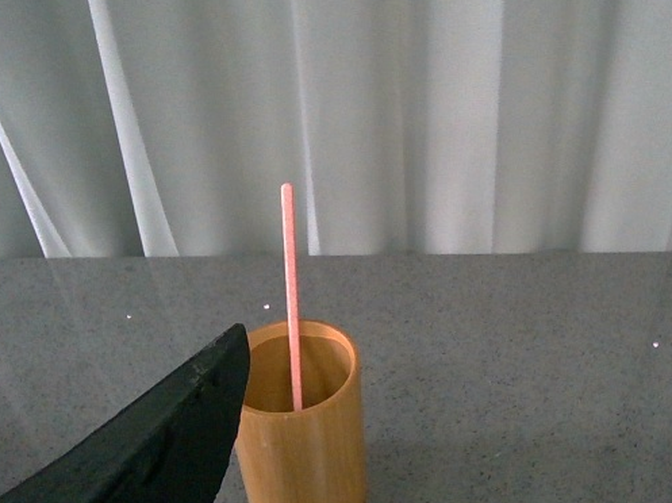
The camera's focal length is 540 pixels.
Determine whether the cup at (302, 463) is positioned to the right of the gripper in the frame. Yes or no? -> no
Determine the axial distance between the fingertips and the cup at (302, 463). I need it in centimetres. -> 11.6 centimetres
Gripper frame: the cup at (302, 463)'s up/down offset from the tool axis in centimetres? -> down: 20.0 centimetres
